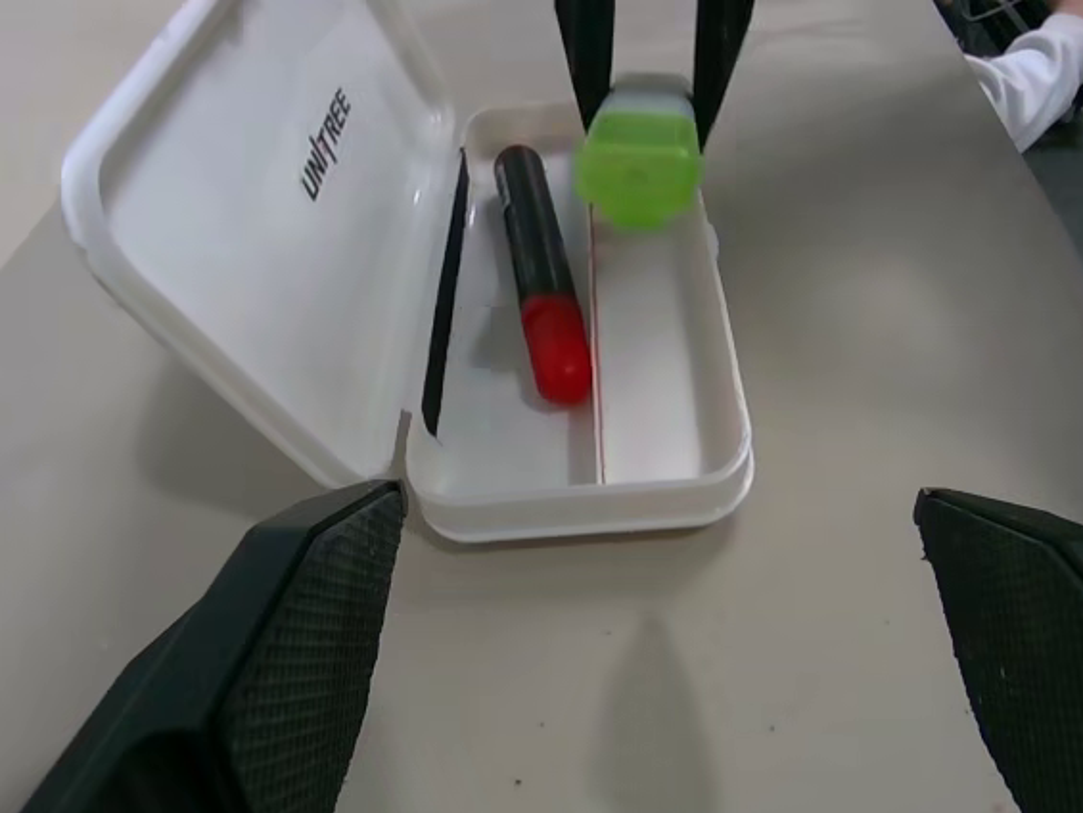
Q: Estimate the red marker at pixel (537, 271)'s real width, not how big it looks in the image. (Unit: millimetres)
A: 16 millimetres.
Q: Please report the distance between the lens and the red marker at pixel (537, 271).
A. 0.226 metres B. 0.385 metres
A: A. 0.226 metres
